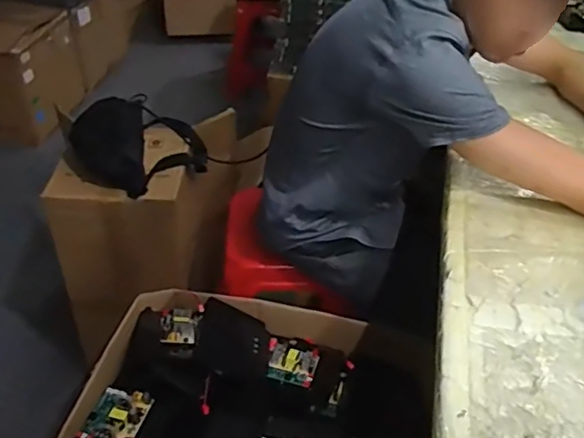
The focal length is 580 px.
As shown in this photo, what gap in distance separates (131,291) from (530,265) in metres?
0.808

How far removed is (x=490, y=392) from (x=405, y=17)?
1.640 feet

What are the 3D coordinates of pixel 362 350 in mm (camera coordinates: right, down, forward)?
(134, 251, 1104)

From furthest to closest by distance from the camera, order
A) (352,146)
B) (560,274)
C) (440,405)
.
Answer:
(352,146) → (560,274) → (440,405)

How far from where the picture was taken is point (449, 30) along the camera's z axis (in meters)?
0.783

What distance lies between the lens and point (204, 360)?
1.038m

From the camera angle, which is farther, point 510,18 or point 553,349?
point 510,18

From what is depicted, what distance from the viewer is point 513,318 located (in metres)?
0.671

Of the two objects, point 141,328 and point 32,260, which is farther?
point 32,260

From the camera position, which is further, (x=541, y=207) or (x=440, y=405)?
(x=541, y=207)

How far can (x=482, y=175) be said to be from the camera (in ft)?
2.911

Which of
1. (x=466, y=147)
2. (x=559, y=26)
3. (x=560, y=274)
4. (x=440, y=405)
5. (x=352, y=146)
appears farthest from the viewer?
(x=559, y=26)

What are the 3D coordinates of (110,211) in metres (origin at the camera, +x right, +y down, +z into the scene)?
(-0.349, -0.015, 1.117)

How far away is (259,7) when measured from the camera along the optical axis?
98.01 inches

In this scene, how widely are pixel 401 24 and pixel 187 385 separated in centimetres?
68.4

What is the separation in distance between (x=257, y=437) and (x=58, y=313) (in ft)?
3.165

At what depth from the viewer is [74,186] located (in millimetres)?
1147

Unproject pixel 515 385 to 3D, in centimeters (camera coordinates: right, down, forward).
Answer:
(23.3, 17.3, 60.3)

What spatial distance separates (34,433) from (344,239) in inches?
33.71

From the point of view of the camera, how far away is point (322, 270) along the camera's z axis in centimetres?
115.9

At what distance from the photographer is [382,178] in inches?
41.57

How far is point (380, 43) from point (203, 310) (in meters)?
0.605

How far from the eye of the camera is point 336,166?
0.969 m
